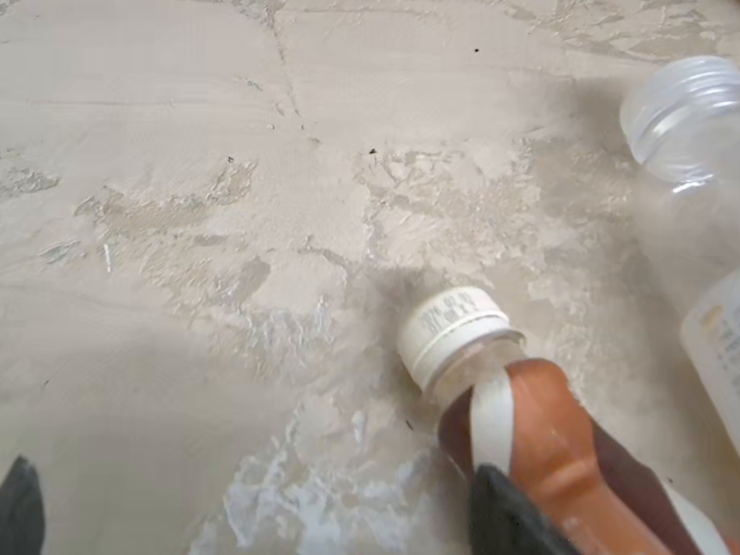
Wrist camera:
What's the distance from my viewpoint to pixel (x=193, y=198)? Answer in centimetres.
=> 20.7 centimetres
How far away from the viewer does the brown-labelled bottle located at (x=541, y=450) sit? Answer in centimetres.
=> 14.7 centimetres
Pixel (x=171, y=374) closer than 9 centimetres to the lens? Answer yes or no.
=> no
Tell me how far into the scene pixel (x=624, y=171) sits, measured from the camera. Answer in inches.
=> 9.7 inches
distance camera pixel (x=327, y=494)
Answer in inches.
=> 6.6 inches
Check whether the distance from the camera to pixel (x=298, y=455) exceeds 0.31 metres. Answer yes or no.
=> no
